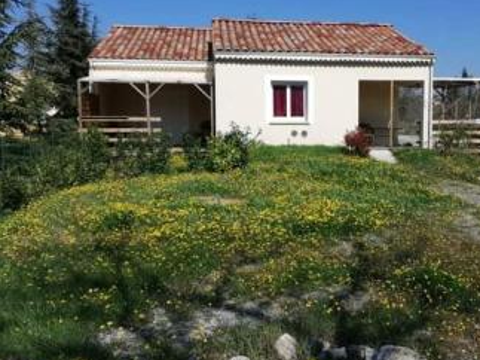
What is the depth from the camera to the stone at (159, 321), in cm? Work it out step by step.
Opposite edges: (159, 307), (159, 334)
Actual span across the line of sight ≈ 25.2 cm
Span in the image = 334 − 307 = 27 px
Focal length ≈ 560 px
Distance = focal length × actual span / span in the image = 560 × 25.2 / 27 = 522.7 cm
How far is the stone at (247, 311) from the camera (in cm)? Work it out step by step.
Opposite edges: (233, 304), (264, 312)
Actual span across the line of sight ≈ 31.1 cm
Span in the image = √((264 − 233)² + (312 − 304)²) = 32 px
Distance = focal length × actual span / span in the image = 560 × 31.1 / 32 = 544.2 cm
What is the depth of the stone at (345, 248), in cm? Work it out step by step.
Opposite edges: (333, 248), (355, 248)
Actual span across the line of sight ≈ 29.0 cm
Span in the image = 355 − 333 = 22 px
Distance = focal length × actual span / span in the image = 560 × 29.0 / 22 = 738.2 cm
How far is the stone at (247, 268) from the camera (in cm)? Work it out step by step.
Opposite edges: (235, 270), (261, 266)
Actual span across the line of sight ≈ 30.7 cm
Span in the image = √((261 − 235)² + (270 − 266)²) = 26 px
Distance = focal length × actual span / span in the image = 560 × 30.7 / 26 = 661.2 cm
